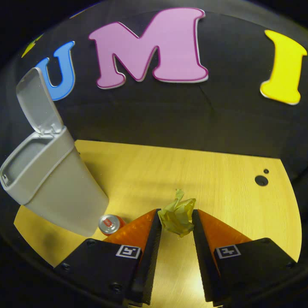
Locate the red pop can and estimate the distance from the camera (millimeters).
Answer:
(110, 224), 235 millimeters

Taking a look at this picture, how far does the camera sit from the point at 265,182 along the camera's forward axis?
0.354 meters

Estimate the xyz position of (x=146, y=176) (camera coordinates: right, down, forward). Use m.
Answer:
(-0.027, 0.086, 0.468)

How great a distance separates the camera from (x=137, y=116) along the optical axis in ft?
1.448

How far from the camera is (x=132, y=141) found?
57.2 cm

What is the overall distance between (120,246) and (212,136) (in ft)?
1.473

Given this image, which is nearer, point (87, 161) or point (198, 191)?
point (198, 191)

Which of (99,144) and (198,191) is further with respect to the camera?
(99,144)

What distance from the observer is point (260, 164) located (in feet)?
1.399

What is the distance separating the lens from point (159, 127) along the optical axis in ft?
1.528

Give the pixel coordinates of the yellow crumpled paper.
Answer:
(178, 214)

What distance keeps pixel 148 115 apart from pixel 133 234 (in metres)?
0.399

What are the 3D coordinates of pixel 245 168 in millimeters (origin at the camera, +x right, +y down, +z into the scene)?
(341, 58, 430)

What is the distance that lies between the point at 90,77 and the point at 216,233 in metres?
0.502

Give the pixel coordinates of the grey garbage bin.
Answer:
[54, 188]

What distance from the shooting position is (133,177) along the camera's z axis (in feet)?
1.538

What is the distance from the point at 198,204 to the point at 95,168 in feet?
1.378

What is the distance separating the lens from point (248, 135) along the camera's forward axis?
0.375m

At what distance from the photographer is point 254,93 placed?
0.259 metres

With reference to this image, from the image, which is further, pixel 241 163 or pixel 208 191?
pixel 241 163
